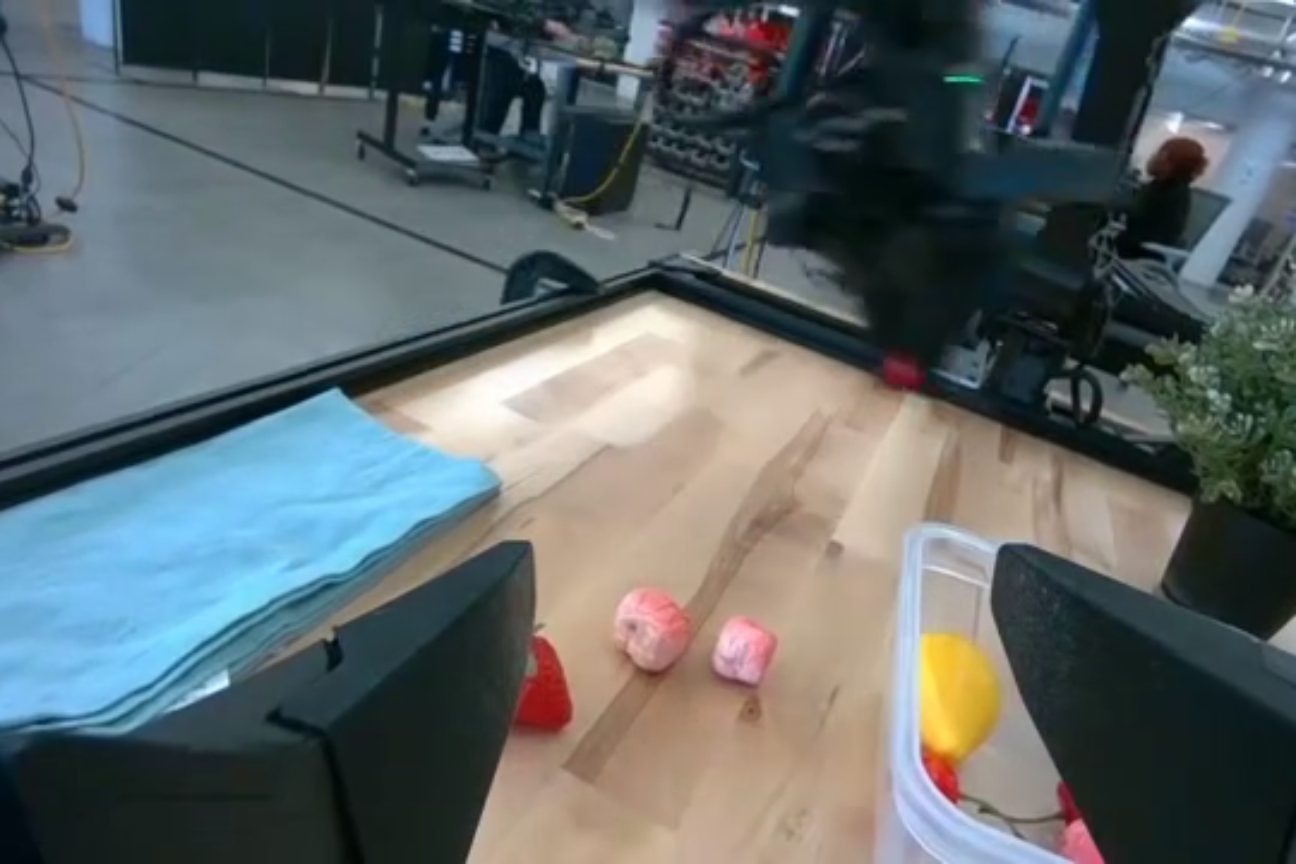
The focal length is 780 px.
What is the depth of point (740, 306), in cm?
83.3
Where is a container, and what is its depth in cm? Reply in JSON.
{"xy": [927, 829], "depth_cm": 21.8}
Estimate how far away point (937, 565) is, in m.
0.338
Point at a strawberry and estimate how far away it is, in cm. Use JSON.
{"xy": [543, 711], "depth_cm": 27.8}
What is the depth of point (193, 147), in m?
3.647
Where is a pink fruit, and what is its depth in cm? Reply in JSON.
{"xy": [651, 627], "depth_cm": 31.4}
